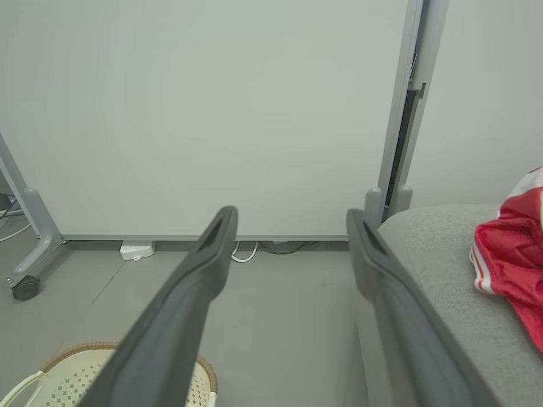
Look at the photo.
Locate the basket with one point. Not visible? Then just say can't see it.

x=67, y=379

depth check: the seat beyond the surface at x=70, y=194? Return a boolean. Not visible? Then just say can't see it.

false

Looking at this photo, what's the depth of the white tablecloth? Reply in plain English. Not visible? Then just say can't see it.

can't see it

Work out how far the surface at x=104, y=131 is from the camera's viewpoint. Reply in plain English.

That's 68.0 cm.

